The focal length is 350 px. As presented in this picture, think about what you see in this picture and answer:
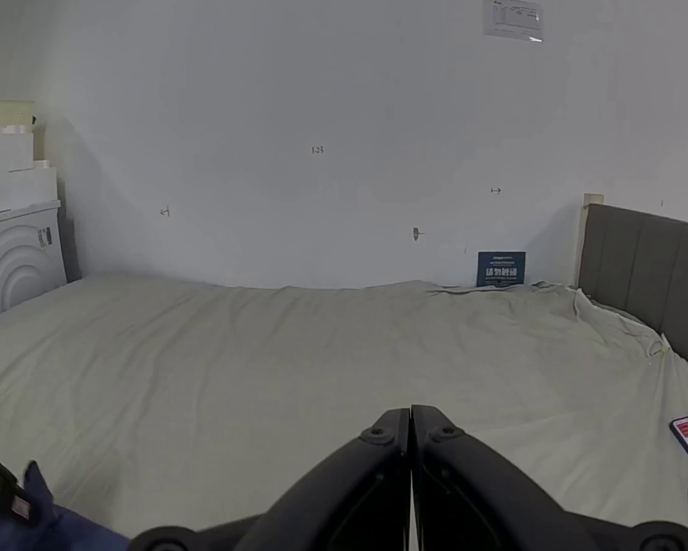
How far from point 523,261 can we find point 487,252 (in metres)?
0.14

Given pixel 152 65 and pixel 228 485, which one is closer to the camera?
pixel 228 485

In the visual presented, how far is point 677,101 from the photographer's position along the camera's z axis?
811 millimetres

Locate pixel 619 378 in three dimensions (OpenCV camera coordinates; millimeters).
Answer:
(493, 201, 483)

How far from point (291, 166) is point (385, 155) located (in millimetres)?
321

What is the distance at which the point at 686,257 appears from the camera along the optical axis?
1.537 feet

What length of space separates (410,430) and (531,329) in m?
0.76

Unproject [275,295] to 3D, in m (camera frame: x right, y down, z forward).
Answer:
(-0.219, 0.063, 1.112)

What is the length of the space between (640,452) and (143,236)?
1.66m

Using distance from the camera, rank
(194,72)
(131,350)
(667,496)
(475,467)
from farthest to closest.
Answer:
(194,72), (131,350), (667,496), (475,467)

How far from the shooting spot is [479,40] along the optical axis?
931 mm

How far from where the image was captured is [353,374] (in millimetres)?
642

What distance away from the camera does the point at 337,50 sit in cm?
102.4

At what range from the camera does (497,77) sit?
959mm

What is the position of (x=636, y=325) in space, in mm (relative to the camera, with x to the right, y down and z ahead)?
(662, 127, 603)

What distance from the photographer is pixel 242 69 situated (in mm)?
1091

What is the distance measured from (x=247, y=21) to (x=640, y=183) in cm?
160.1

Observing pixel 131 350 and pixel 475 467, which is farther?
pixel 131 350

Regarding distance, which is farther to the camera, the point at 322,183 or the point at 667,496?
the point at 322,183

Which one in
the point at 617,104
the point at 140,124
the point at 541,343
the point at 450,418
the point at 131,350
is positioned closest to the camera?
the point at 450,418

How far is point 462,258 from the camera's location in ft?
3.76

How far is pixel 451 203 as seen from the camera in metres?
1.10

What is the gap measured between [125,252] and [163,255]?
227 millimetres
